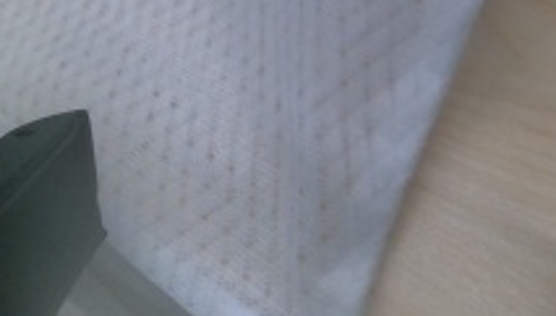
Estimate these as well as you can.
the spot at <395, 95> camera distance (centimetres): 13.9
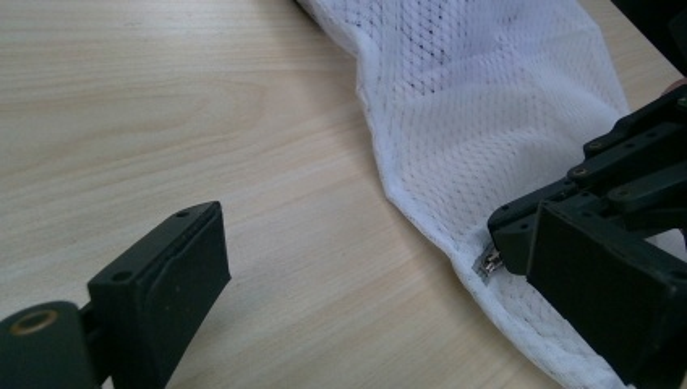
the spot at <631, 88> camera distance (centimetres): 35.8
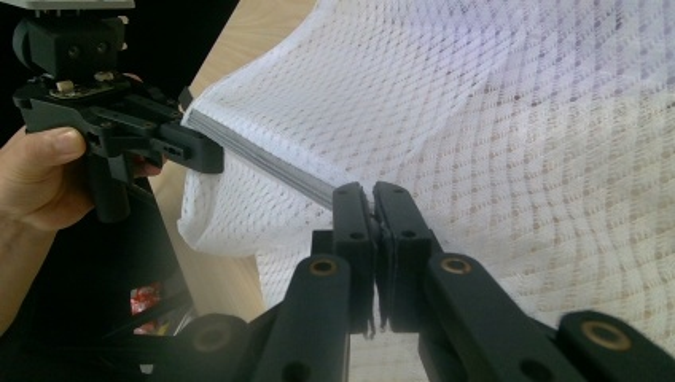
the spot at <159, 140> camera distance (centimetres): 17.9
